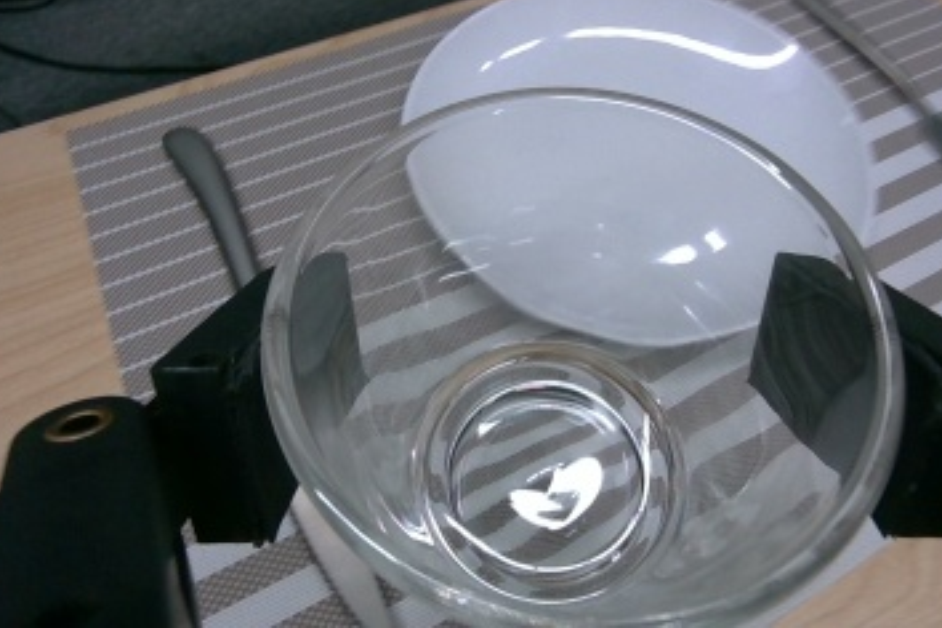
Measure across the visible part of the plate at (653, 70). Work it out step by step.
Physical size ≈ 18.9 cm
Opposite edges: (451, 33), (859, 133)
Size in pixels = √((859 − 451)² + (133 − 33)²) = 420 px
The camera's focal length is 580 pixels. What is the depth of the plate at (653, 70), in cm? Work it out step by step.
Depth = focal length × physical size / size in pixels = 580 × 18.9 / 420 = 26.1 cm
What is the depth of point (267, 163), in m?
0.252
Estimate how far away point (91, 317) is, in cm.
21.8
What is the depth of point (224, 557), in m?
0.183
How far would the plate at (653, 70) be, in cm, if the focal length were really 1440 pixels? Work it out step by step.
Depth = focal length × physical size / size in pixels = 1440 × 18.9 / 420 = 64.8 cm
